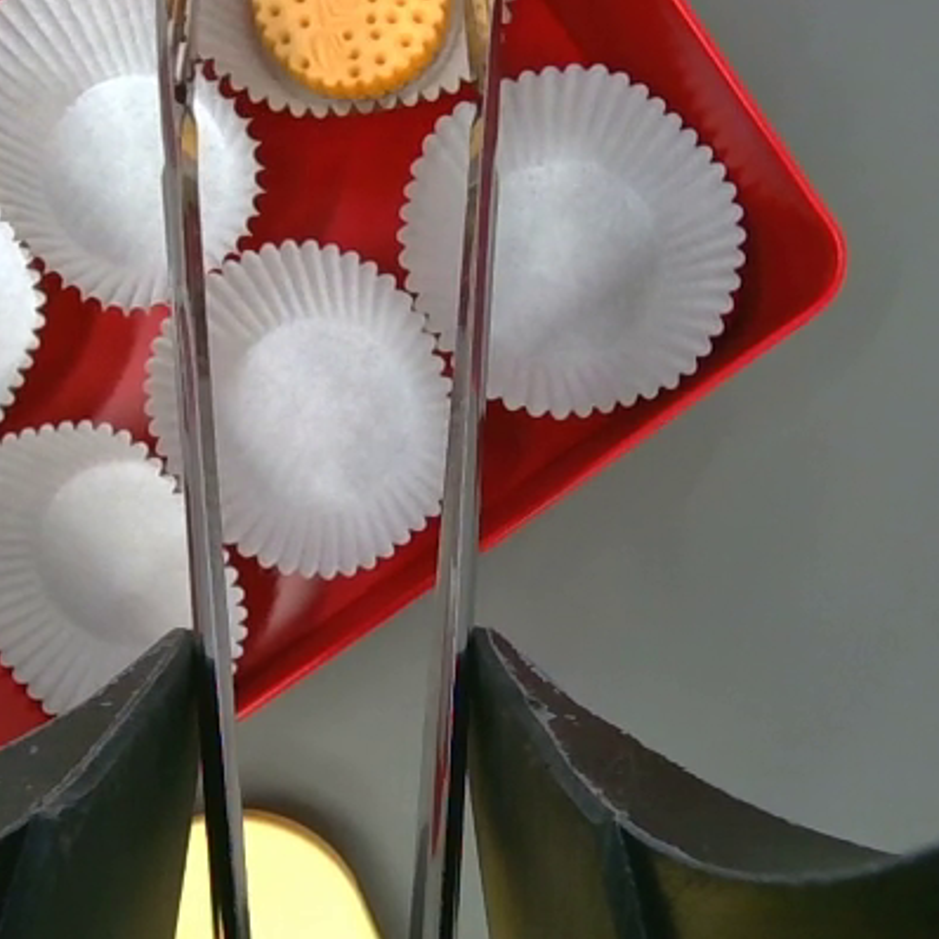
Right or left: which direction should I push the red box located at [734, 208] to widen its gap from the photo's centre line? Answer in JSON. -> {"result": "right"}
Should a planner that only sees the right half of the picture be able to grasp the paper cup located at [286, 95]? Answer in JSON. -> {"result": "no"}
